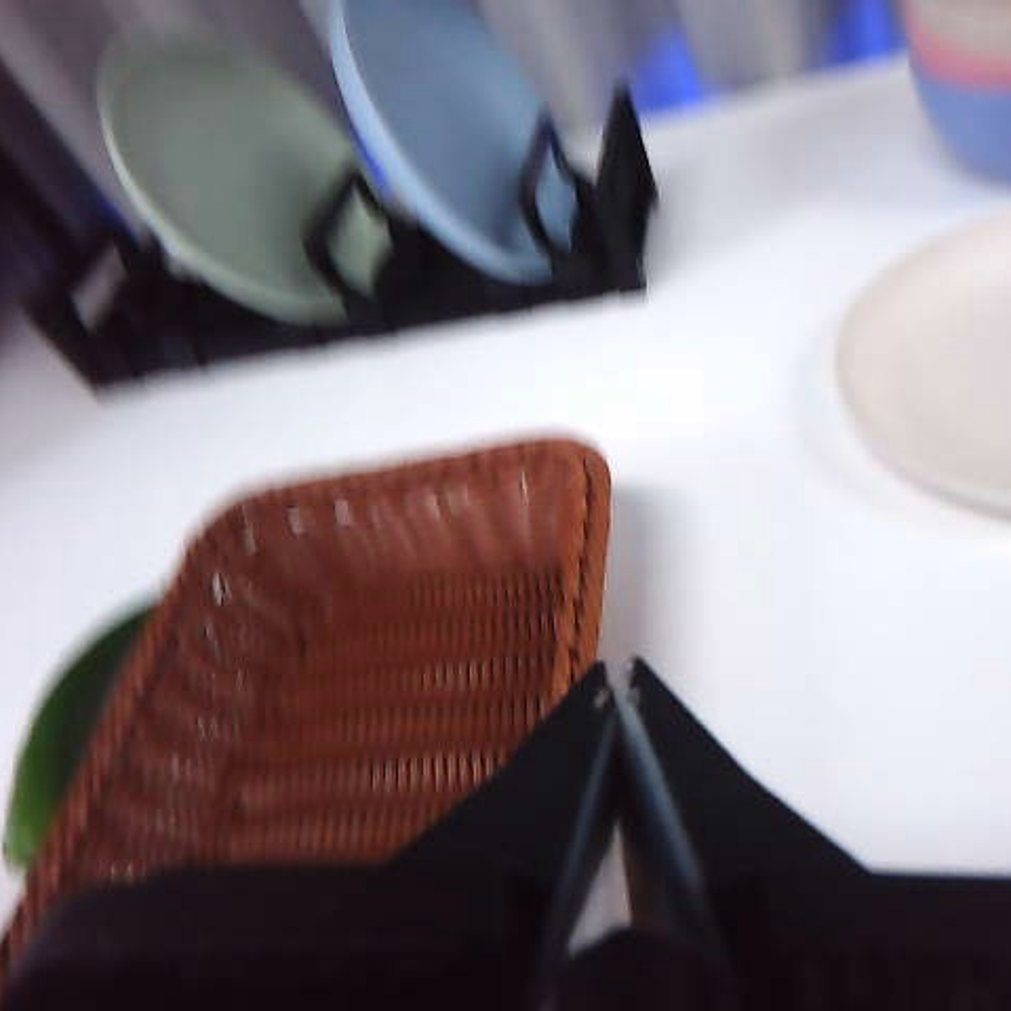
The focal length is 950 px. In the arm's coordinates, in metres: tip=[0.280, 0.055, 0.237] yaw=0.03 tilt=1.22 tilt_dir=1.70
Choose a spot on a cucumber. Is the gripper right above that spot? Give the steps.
Cucumber: at (57, 740)
Going straight down, the gripper lands: below the picture
Gap right in the picture ≈ -0.269 m
Gap up in the picture ≈ 0.133 m
Picture right, in the arm's axes = (cos(yaw), sin(yaw)) = (cos(0.03), sin(0.03)) = (1.000, 0.030)
Picture up, in the arm's axes = (-sin(yaw), cos(yaw)) = (-0.030, 1.000)
Move = gap right · picture right + gap up · picture up = -0.269 · (1.000, 0.030) + 0.133 · (-0.030, 1.000) = (-0.273, 0.125) m
Goal = tip + move = (0.280, 0.055) + (-0.273, 0.125) = (0.007, 0.180) m
Distance to move = √((-0.273)² + 0.125²) = 0.300 m
Lined up (within 0.02 m)? 0.300 ≥ 0.02, so no
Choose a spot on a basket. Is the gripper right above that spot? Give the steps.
Basket: at (350, 672)
Going straight down, the gripper lands: below the picture
Gap right in the picture ≈ -0.174 m
Gap up in the picture ≈ 0.179 m
Picture right, in the arm's axes = (cos(yaw), sin(yaw)) = (cos(0.03), sin(0.03)) = (1.000, 0.030)
Picture up, in the arm's axes = (-sin(yaw), cos(yaw)) = (-0.030, 1.000)
Move = gap right · picture right + gap up · picture up = -0.174 · (1.000, 0.030) + 0.179 · (-0.030, 1.000) = (-0.179, 0.174) m
Goal = tip + move = (0.280, 0.055) + (-0.179, 0.174) = (0.101, 0.229) m
Distance to move = √((-0.179)² + 0.174²) = 0.250 m
Lined up (within 0.02 m)? 0.250 ≥ 0.02, so no
